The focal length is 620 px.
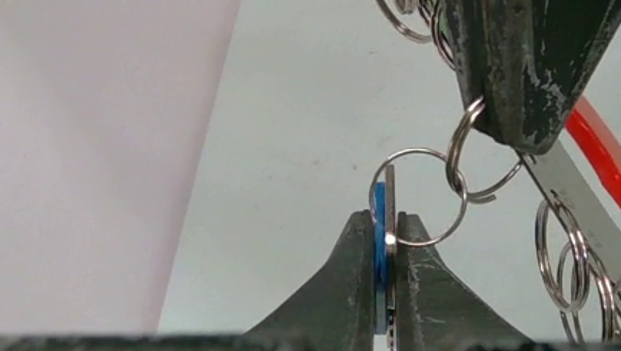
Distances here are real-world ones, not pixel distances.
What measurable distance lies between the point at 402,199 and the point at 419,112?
0.072 meters

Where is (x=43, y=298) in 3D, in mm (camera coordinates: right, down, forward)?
(-256, 119, 644)

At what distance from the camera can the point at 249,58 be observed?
0.687m

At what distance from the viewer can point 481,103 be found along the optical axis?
0.110 m

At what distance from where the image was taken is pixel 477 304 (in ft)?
0.284

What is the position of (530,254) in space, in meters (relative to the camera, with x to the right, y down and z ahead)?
(0.148, 0.053, 0.401)

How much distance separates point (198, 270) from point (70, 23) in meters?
0.276

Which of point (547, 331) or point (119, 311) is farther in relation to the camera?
point (119, 311)

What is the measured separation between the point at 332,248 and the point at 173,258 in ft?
0.818

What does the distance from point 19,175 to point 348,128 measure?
0.312m

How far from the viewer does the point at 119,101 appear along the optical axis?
661 mm

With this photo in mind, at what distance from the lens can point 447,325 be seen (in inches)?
3.10

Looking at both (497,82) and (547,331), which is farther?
(547,331)

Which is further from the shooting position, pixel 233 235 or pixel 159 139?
pixel 159 139

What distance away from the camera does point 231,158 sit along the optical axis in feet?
2.222

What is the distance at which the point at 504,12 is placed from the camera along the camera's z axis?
3.55 inches

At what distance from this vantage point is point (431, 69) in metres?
0.495
